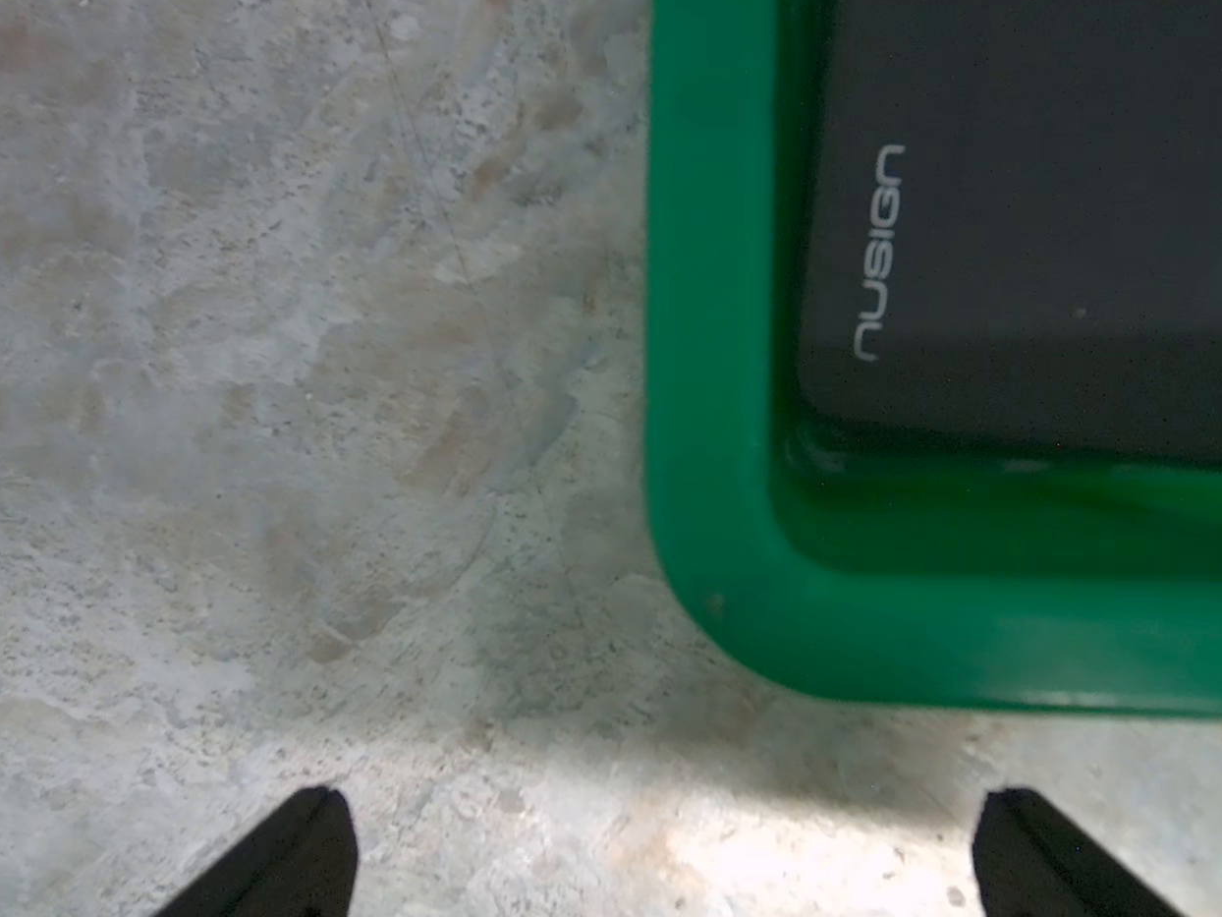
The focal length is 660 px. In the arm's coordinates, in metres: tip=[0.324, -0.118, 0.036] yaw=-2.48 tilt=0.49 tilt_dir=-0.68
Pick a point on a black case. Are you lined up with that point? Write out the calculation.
Black case: pixel (1110, 22)
Spot straight below the gripper: (685, 732)
Offset right in the picture ≈ 0.063 m
Offset up in the picture ≈ 0.105 m
Picture right, in the arm's axes = (cos(yaw), sin(yaw)) = (cos(-2.48), sin(-2.48)) = (-0.789, -0.614)
Picture up, in the arm's axes = (-sin(yaw), cos(yaw)) = (0.614, -0.789)
Move = offset right × picture right + offset up × picture up = 0.063 × (-0.789, -0.614) + 0.105 × (0.614, -0.789) = (0.015, -0.122) m
New position = tip + move = (0.324, -0.118) + (0.015, -0.122) = (0.339, -0.240) m
Distance to move = √(0.015² + (-0.122)²) = 0.123 m
Lined up (within 0.02 m)? 0.123 ≥ 0.02, so no
